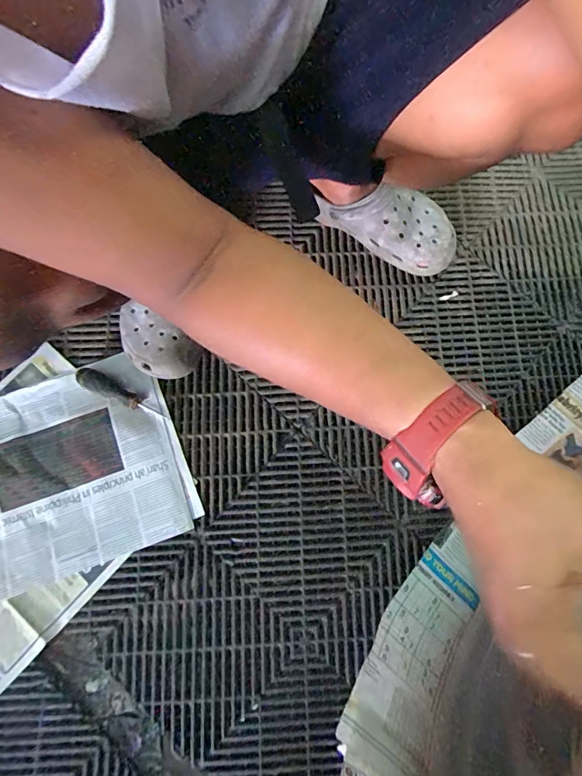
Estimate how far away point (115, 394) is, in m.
0.634
